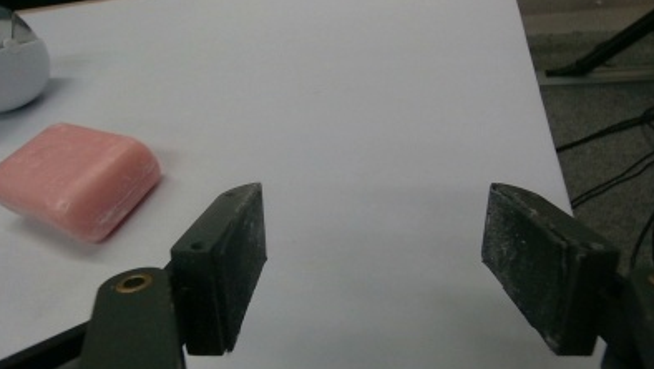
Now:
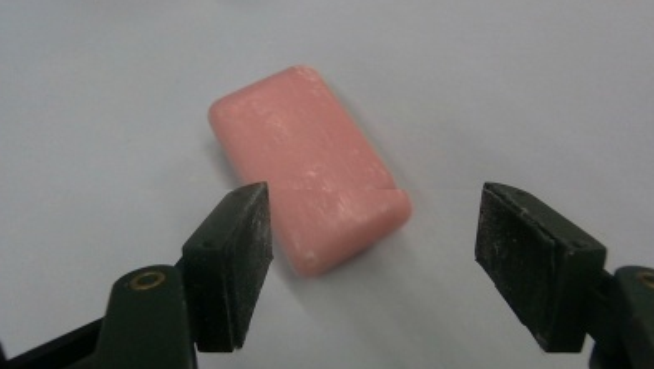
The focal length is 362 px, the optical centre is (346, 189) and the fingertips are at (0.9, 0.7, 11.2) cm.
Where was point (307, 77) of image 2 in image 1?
[58, 126]
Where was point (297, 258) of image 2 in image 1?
[51, 212]
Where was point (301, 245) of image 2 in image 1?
[50, 200]
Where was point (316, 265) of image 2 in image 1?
[69, 209]
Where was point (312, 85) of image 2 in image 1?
[60, 128]
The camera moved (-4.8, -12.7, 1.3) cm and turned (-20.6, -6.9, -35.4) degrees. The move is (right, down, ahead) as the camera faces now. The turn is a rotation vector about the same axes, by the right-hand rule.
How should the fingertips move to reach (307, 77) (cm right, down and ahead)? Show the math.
In image 1: (58, 126)
Lens distortion: small
Corrected for the turn = (58, 126) rotated by (20.6, 6.9, 35.4) degrees = (207, -181)
Shift in y = -181 - 77 = -258 px
Pixels from centre = -181 - 189 = -370 px
Depth = (focal length * move down - pixels from centre * move ahead) / shift = (362 * (-12.7) - (-370) * 1.3) / (-258) = (-4597.4 - (-481)) / (-258) = -4116.4 / (-258) = 16.0 cm
Right of the camera = (x - centre x) * depth / focal length = (307 - 346) * 16.0 / 362 = -1.7 cm
Down from the camera = (y - centre y) * depth / focal length = (77 - 189) * 16.0 / 362 = -5.0 cm
From the fingertips = (right, down, depth) - fingertips = (-1.7, -5.0, 16.0) - (0.9, 0.7, 11.2) = (-2.6, -5.7, 4.8) cm
Would the fingertips close on that exact spot? no
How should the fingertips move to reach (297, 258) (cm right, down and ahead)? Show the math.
In image 1: (51, 212)
Lens distortion: small
Corrected for the turn = (51, 212) rotated by (20.6, 6.9, 35.4) degrees = (165, -84)
Shift in y = -84 - 258 = -342 px
Pixels from centre = -84 - 189 = -273 px
Depth = (focal length * move down - pixels from centre * move ahead) / shift = (362 * (-12.7) - (-273) * 1.3) / (-342) = (-4597.4 - (-354.9)) / (-342) = -4242.5 / (-342) = 12.4 cm
Right of the camera = (x - centre x) * depth / focal length = (297 - 346) * 12.4 / 362 = -1.7 cm
Down from the camera = (y - centre y) * depth / focal length = (258 - 189) * 12.4 / 362 = 2.4 cm
From the fingertips = (right, down, depth) - fingertips = (-1.7, 2.4, 12.4) - (0.9, 0.7, 11.2) = (-2.6, 1.7, 1.2) cm
Would the fingertips close on that exact spot? no
